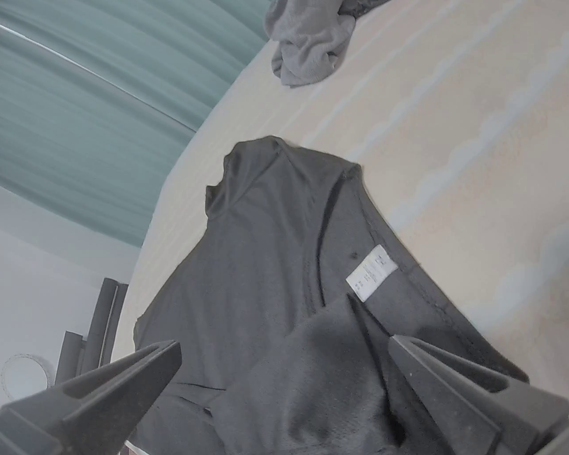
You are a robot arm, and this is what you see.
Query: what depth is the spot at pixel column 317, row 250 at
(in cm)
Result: Approximately 17.0 centimetres
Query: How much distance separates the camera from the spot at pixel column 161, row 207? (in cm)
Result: Approximately 104.3 centimetres
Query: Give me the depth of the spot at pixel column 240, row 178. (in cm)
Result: Approximately 33.5 centimetres
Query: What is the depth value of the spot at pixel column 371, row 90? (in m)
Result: Approximately 0.206 metres
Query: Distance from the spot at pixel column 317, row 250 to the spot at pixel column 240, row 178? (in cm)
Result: Approximately 20.9 centimetres
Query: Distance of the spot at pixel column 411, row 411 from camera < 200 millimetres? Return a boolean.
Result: True
